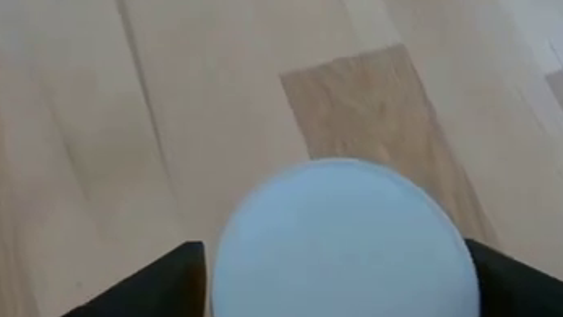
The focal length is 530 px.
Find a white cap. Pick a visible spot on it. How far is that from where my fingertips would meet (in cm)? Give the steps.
Where the fingertips would meet: pixel (333, 264), depth ≈ 11.0 cm
White cap: pixel (348, 286), depth ≈ 8.6 cm
Ahead = object depth − fingertip depth = 8.6 − 11.0 = -2.4 cm
Right of the fingertips ≈ 0.0 cm
Down from the fingertips ≈ 0.0 cm
Distance = √(ahead² + right² + down²) = √((-2.4)² + 0.0² + 0.0²) = 2.4 cm
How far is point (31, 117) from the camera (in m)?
0.162
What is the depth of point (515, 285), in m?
0.081
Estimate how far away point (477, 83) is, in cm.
18.1
